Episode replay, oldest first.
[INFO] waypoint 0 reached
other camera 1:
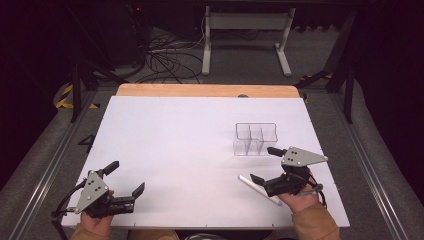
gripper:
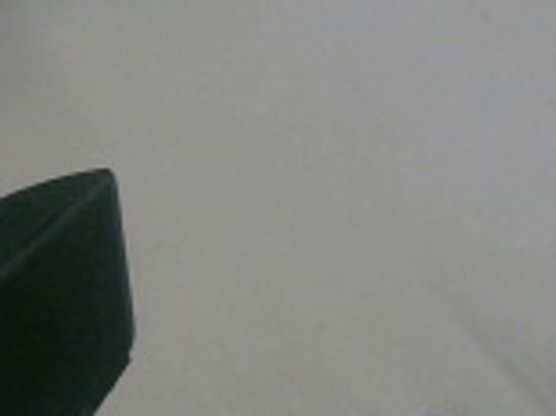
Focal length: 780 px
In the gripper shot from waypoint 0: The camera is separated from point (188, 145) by 30.5 cm.
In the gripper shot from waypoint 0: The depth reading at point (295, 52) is 34.1 cm.
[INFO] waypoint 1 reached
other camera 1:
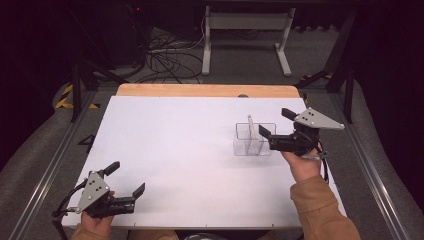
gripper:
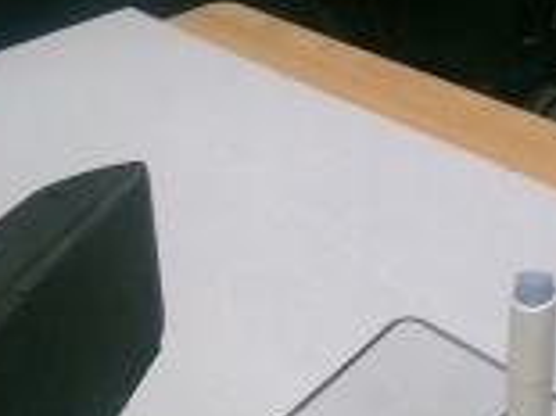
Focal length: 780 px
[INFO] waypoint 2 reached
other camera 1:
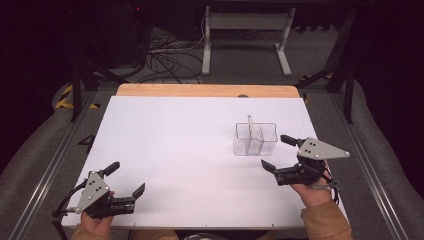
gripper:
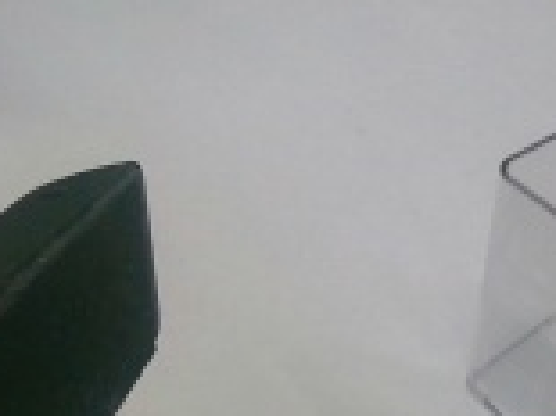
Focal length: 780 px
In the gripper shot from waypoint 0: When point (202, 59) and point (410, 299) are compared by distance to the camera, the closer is point (410, 299).
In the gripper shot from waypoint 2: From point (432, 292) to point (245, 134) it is 13.5 cm.
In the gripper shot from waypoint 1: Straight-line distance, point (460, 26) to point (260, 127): 133.8 cm.
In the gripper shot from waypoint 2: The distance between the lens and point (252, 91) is 42.9 cm.
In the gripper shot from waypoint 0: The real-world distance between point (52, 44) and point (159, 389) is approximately 18.7 cm.
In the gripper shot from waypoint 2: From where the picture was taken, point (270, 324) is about 30.8 cm away.
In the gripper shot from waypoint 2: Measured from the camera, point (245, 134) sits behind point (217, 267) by 6.7 cm.
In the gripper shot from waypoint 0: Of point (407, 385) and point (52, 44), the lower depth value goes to point (407, 385).
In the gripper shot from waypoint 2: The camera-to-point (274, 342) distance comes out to 30.1 cm.
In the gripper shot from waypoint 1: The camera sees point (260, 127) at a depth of 53.2 cm.
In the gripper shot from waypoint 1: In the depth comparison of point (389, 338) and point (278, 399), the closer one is point (389, 338).
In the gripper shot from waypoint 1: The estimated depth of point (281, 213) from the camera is 45.4 cm.
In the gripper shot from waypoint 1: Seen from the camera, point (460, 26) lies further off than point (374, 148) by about 124.7 cm.
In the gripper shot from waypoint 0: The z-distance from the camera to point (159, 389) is 23.3 cm.
